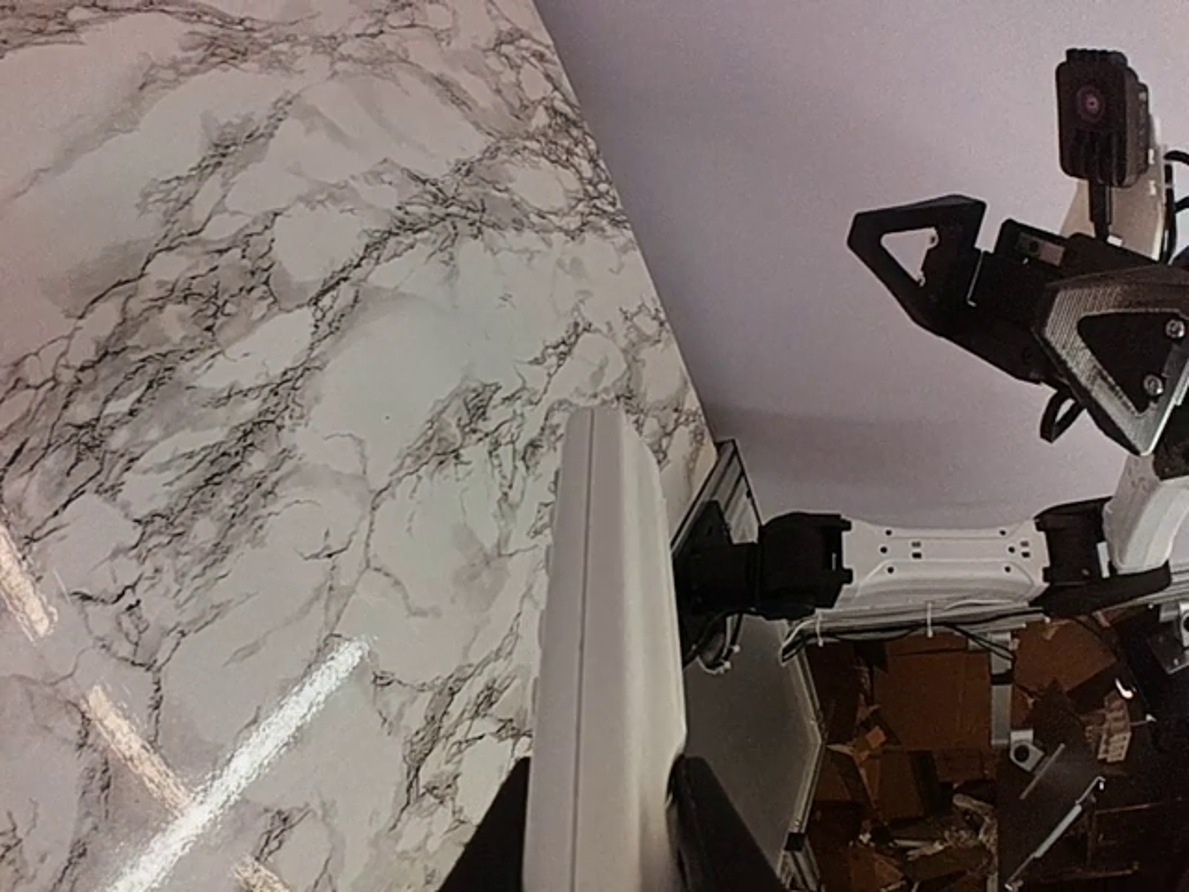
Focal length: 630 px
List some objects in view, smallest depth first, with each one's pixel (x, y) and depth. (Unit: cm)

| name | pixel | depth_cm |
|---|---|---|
| brown cardboard box | [831, 787] | 199.3 |
| brown cardboard box | [939, 699] | 216.1 |
| brown cardboard box | [955, 766] | 239.0 |
| brown cardboard box | [900, 792] | 247.0 |
| brown cardboard box | [955, 863] | 257.2 |

